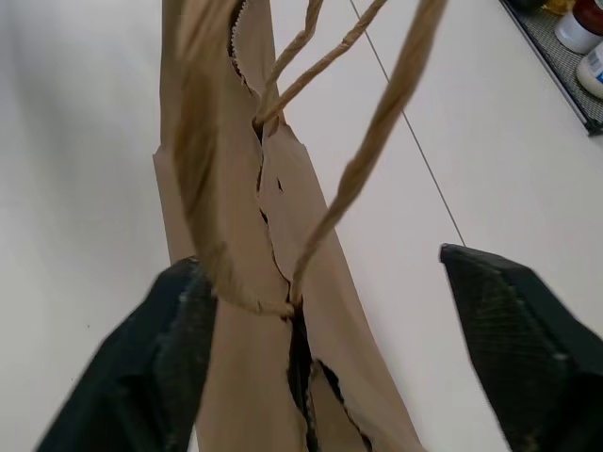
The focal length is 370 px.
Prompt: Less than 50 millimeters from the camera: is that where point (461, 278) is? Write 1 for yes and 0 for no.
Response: 0

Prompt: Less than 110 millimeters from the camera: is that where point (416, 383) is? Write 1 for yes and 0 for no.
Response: 0

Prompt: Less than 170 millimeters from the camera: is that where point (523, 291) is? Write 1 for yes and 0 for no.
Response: 1

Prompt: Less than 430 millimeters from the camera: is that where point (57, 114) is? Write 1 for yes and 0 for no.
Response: 1

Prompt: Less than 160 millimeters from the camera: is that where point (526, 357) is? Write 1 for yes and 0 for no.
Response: 1

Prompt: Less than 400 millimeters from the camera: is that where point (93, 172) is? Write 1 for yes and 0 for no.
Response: 1

